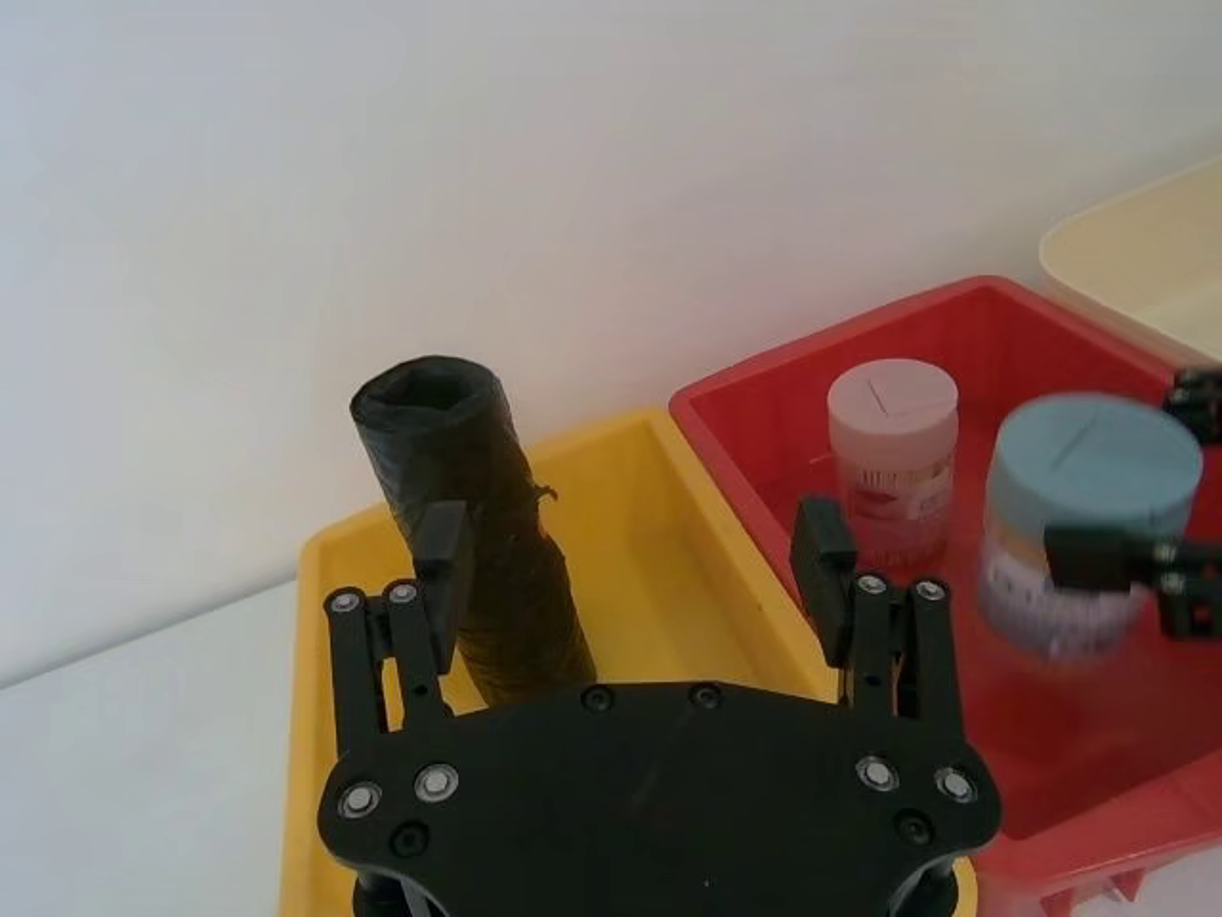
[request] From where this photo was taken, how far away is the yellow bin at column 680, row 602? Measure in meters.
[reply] 0.359 meters
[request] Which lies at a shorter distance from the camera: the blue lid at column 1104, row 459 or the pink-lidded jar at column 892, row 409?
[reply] the blue lid
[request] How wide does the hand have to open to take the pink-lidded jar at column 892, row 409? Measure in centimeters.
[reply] 4.7 centimeters
